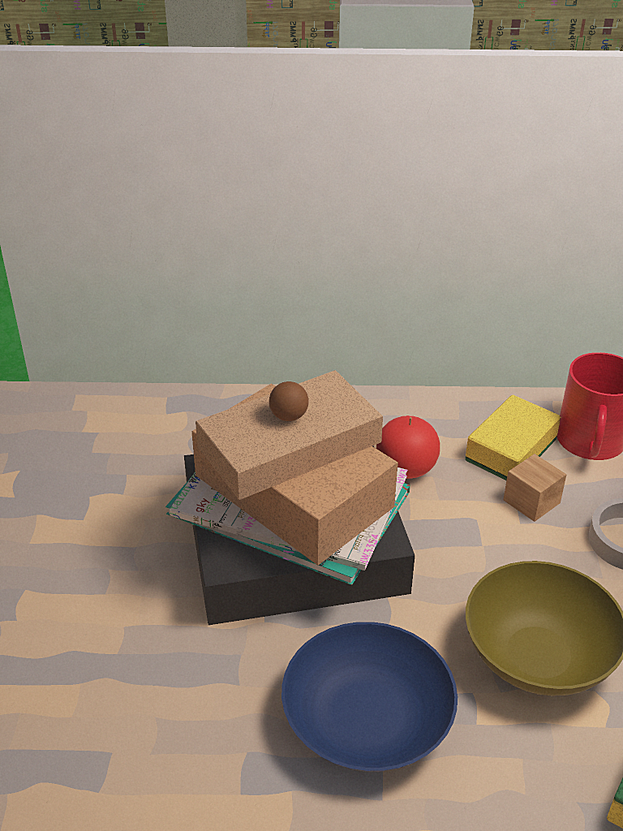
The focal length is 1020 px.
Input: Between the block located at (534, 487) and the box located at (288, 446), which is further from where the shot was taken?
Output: block
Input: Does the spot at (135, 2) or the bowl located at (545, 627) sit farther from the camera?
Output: spot at (135, 2)
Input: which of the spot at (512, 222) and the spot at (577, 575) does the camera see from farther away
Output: spot at (512, 222)
